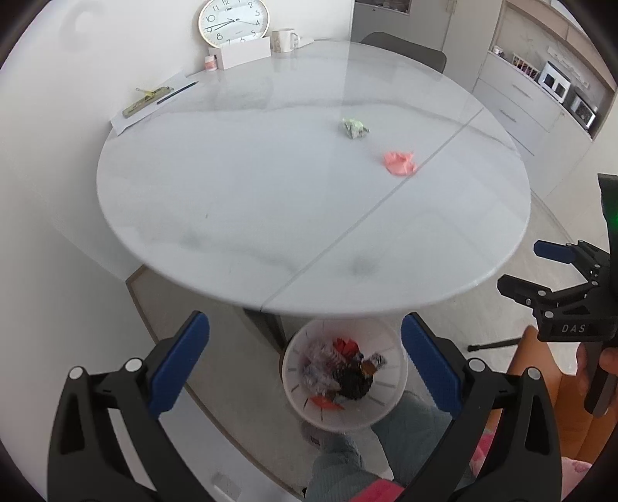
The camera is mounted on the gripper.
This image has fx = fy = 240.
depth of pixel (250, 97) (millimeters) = 458
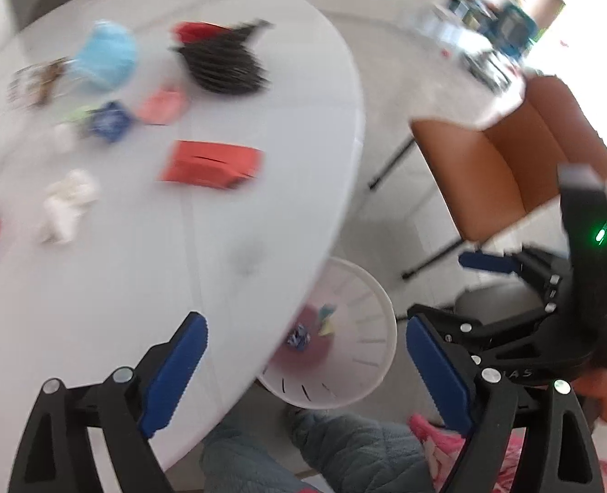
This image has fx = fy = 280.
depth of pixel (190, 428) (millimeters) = 156
